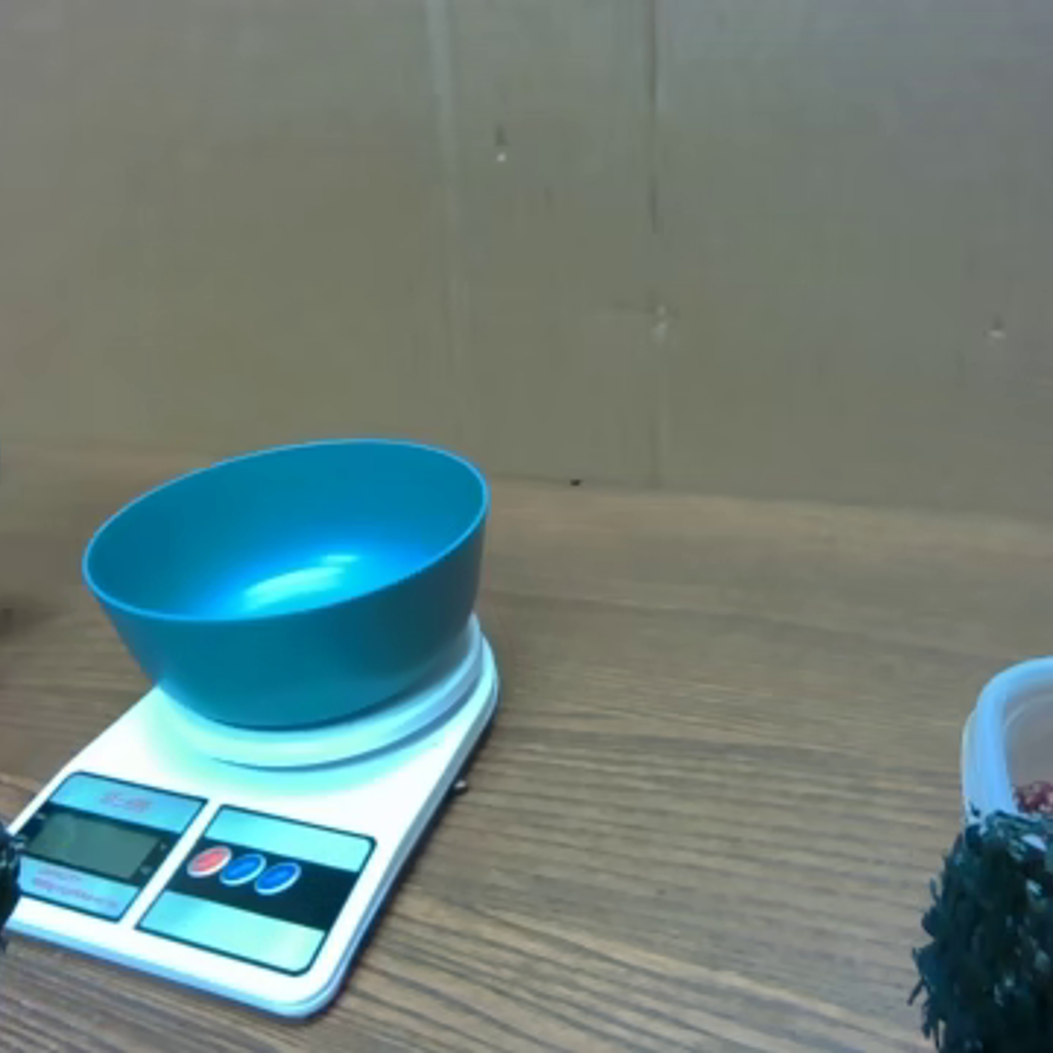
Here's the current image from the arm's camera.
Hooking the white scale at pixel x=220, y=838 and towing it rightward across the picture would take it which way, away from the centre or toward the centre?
Toward the centre.
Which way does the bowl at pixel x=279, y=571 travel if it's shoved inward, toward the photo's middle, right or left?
Right.
